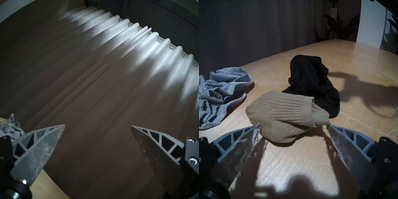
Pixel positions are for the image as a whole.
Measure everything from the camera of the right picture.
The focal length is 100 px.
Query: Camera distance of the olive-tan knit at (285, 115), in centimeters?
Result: The camera is 11.3 centimeters from the olive-tan knit at (285, 115).
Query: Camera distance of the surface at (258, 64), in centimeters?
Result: The camera is 35.3 centimeters from the surface at (258, 64).
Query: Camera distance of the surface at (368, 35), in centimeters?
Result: The camera is 67.5 centimeters from the surface at (368, 35).
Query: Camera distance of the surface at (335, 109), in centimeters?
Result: The camera is 16.5 centimeters from the surface at (335, 109).
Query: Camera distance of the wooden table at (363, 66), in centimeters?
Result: The camera is 34.2 centimeters from the wooden table at (363, 66).
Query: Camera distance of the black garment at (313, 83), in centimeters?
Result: The camera is 15.8 centimeters from the black garment at (313, 83).
